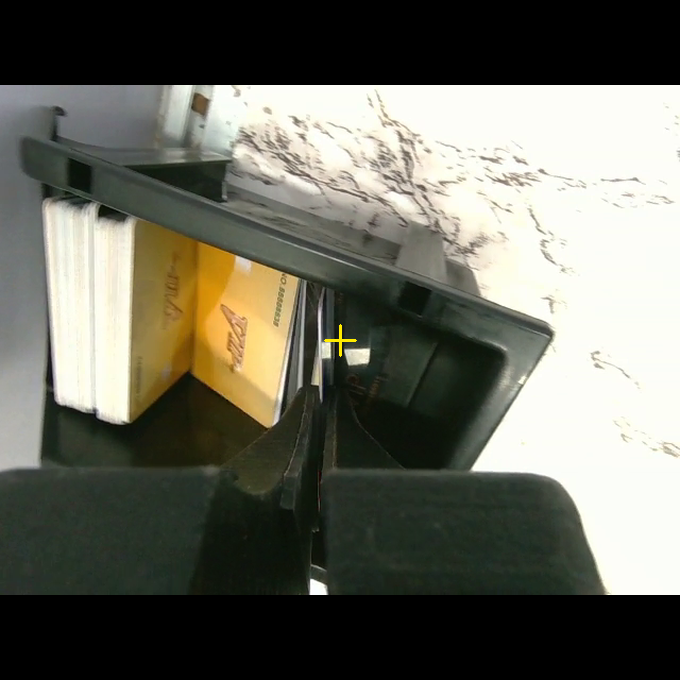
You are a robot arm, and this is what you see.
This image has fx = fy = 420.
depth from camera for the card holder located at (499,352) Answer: Approximately 10.4 cm.
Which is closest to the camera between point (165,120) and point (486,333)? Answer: Looks like point (486,333).
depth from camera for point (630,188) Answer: The camera is 14.9 cm from point (630,188).
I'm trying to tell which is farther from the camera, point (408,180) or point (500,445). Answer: Point (500,445), it's more distant.
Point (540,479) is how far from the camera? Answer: It's about 3.4 cm away.
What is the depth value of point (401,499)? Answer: It's 3.2 cm away.
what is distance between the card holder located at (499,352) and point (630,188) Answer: Best guess: 9.9 cm.
